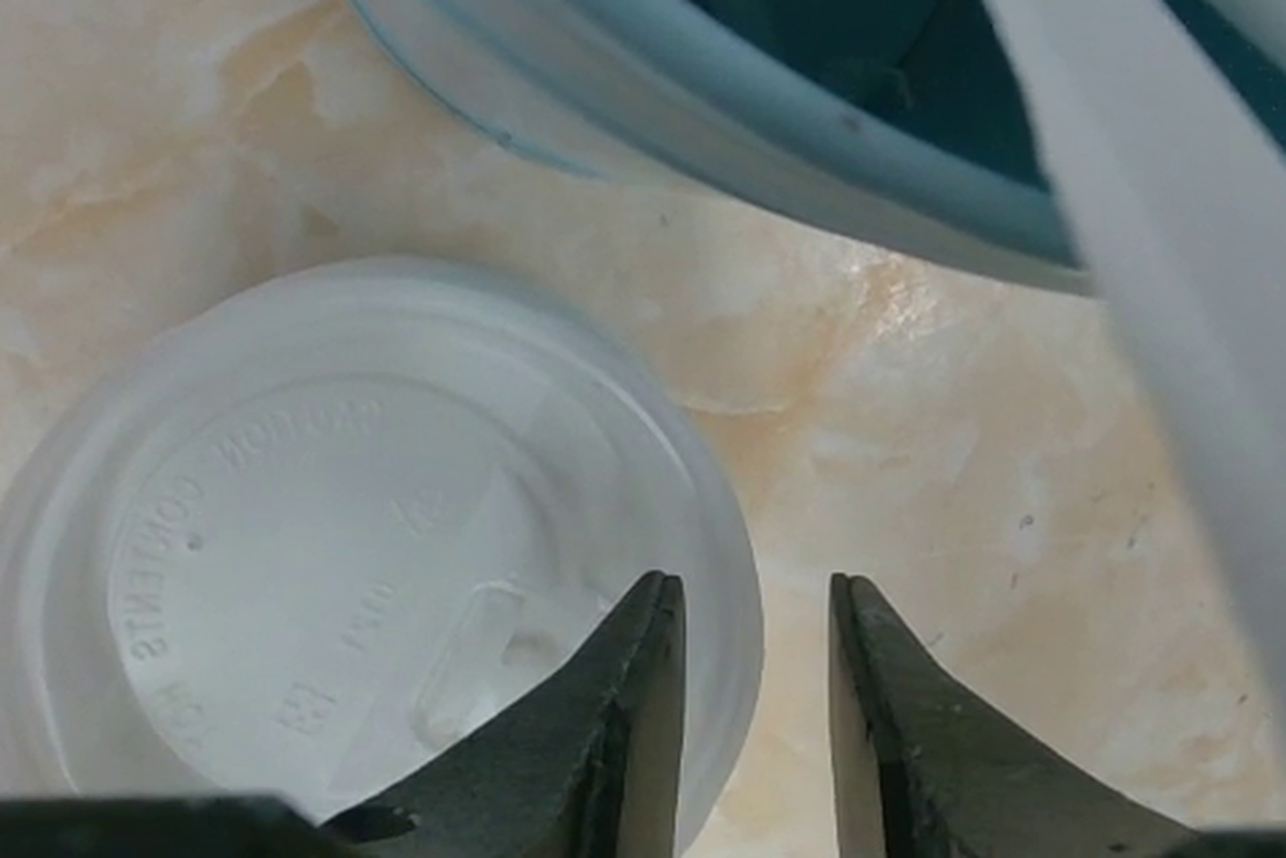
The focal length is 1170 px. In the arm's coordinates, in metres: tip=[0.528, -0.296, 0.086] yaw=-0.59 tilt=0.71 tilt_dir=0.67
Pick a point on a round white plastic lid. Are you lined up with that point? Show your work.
Round white plastic lid: pixel (334, 520)
Going straight down, the gripper lands at: (748, 598)
Offset right in the image ≈ -0.051 m
Offset up in the image ≈ 0.013 m
Image right, in the arm's axes = (cos(yaw), sin(yaw)) = (cos(-0.59), sin(-0.59)) = (0.831, -0.556)
Image up, in the arm's axes = (-sin(yaw), cos(yaw)) = (0.556, 0.831)
Move = offset right × image right + offset up × image up = -0.051 × (0.831, -0.556) + 0.013 × (0.556, 0.831) = (-0.035, 0.039) m
Goal = tip + move = (0.528, -0.296) + (-0.035, 0.039) = (0.493, -0.257) m
Distance to move = √((-0.035)² + 0.039²) = 0.052 m
Lined up (within 0.02 m)? 0.052 ≥ 0.02, so no
